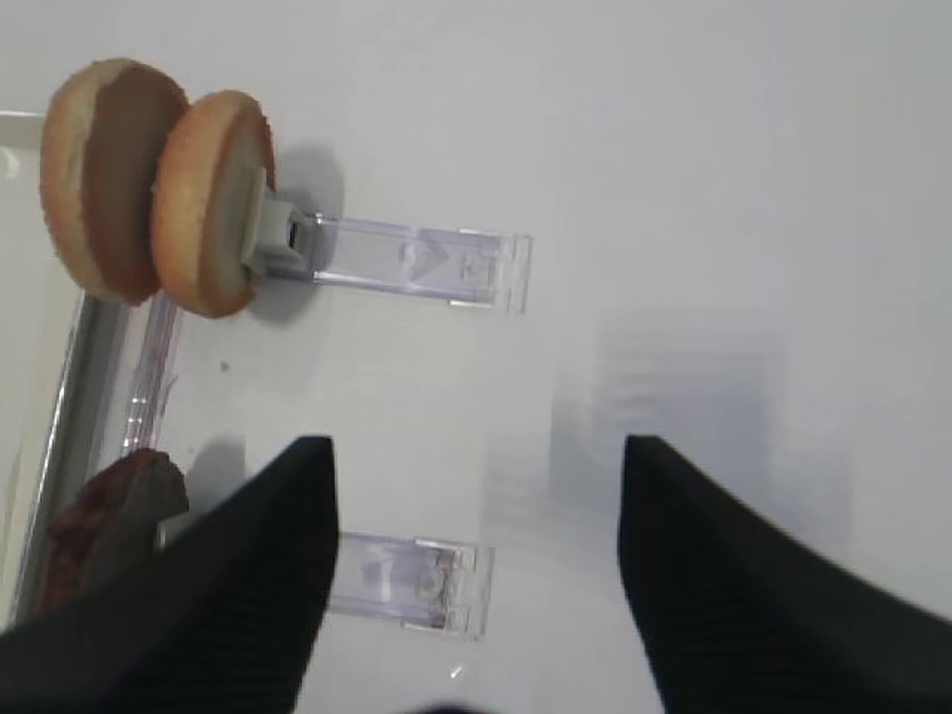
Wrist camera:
Using the camera on my hand, how far up or down is the small pale bun near x=113, y=112 from where I point? Use a full sentence.
Answer:
In end-effector coordinates, the vertical delta from the gripper's pointing axis to the small pale bun near x=113, y=112 is 4.6 cm up.
For alignment with the small pale bun near x=113, y=112, what lateral step should the arm take? Use a full sentence.
Answer:
In the left-right direction, the small pale bun near x=113, y=112 is displaced from the claw by 12.8 cm left.
How far ahead of your fingertips is the small pale bun near x=113, y=112, counting only the way the gripper faces? Use a full sentence.
Answer:
The approach-axis offset between the TCP and the small pale bun near x=113, y=112 is 16.5 cm.
